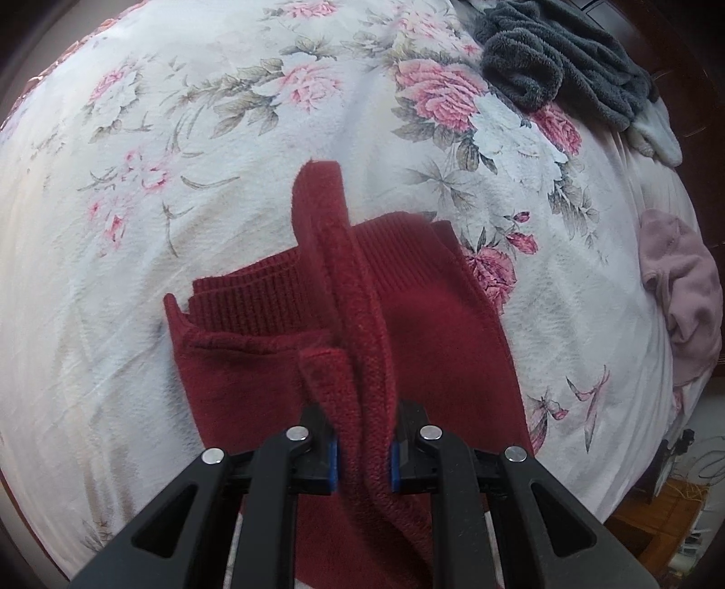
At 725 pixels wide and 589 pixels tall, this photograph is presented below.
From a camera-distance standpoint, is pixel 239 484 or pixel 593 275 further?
pixel 593 275

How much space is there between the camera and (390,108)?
0.830 feet

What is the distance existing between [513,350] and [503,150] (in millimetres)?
230

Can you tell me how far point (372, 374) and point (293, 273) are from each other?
148mm

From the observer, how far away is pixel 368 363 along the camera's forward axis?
0.300 feet

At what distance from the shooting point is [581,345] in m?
0.257

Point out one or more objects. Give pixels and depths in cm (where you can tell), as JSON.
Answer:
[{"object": "dark red fleece garment", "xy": [354, 317], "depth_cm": 9.6}, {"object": "grey fleece garment", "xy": [558, 64]}, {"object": "pale pink cloth", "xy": [684, 290]}, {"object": "floral bedspread", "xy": [181, 159], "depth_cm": 22.7}]

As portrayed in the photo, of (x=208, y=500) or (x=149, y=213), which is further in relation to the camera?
(x=149, y=213)

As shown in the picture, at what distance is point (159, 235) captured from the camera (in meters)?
0.218

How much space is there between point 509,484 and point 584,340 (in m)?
0.309

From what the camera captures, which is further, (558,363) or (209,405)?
(558,363)

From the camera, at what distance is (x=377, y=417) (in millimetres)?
85

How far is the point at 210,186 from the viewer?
0.750 feet

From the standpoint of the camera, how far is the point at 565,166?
0.273m

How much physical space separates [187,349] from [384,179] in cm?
23.2

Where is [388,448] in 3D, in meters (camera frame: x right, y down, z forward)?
(0.008, 0.044, 0.080)

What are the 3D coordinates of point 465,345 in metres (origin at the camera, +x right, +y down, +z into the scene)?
(0.091, 0.033, 0.231)

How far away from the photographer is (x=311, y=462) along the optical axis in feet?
0.234
